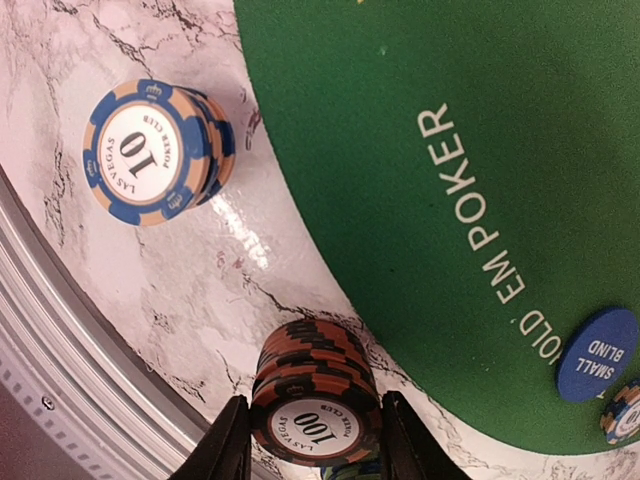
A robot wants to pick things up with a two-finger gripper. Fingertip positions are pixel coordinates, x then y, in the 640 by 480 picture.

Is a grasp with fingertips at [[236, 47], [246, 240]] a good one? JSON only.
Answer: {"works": false, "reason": "slips"}

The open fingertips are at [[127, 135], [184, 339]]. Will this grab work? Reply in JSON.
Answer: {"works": false, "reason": "finger_hits_object"}

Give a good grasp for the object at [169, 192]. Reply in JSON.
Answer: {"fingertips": [[162, 55], [178, 246]]}

